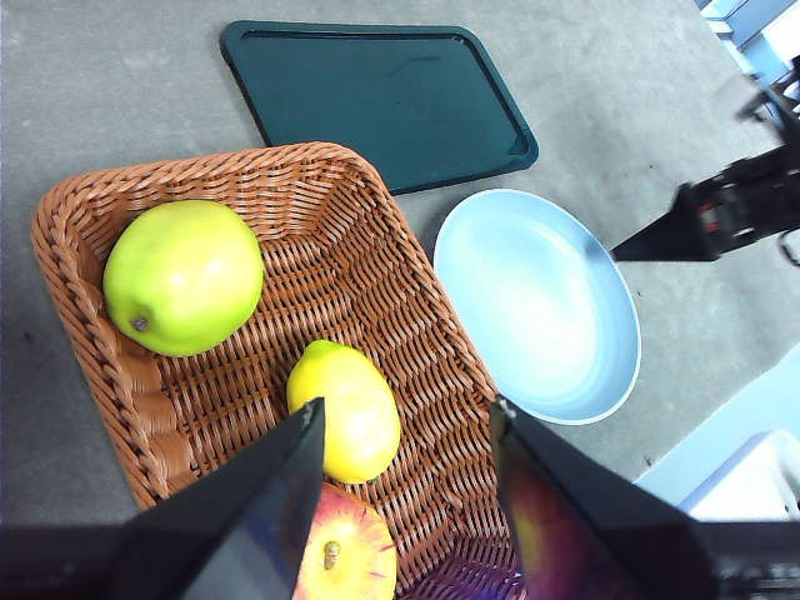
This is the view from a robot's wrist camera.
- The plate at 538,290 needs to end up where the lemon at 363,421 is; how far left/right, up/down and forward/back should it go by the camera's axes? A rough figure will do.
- 14 cm to the left, then 7 cm down, then 20 cm back
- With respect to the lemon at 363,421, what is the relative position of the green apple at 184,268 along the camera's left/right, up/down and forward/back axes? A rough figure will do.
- 8 cm to the left, then 8 cm up, then 3 cm back
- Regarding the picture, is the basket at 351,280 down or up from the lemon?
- Up
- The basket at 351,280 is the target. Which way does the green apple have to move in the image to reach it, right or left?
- Right
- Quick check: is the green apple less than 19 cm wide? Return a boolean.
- True
